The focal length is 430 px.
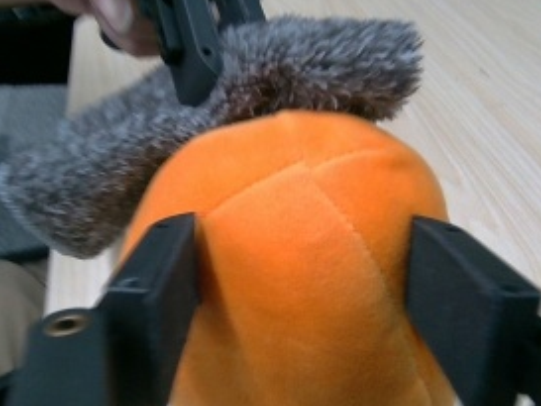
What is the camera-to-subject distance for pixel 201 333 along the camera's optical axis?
9.7cm

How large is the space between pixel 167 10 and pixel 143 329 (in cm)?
11.0

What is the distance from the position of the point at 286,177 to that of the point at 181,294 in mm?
33

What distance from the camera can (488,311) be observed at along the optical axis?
7.0cm

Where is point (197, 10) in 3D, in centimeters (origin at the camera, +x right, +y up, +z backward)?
(-2.3, 5.9, -13.4)

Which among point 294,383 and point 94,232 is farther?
point 94,232

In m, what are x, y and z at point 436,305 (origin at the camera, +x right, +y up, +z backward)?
(0.033, -0.020, -0.085)

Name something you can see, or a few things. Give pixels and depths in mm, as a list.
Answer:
- cloth (286, 66): 124 mm
- ball (306, 264): 90 mm

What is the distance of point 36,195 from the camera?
0.145 m

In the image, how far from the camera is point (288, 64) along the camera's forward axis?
0.405 feet

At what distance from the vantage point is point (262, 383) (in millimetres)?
94

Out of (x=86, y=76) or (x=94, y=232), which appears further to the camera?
(x=86, y=76)

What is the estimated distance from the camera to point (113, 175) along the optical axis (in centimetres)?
14.1

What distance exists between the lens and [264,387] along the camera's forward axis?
0.094m

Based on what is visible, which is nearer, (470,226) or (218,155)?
(218,155)

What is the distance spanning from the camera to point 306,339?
0.090m

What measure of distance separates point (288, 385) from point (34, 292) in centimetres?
29.8

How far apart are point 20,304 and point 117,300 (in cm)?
30.1
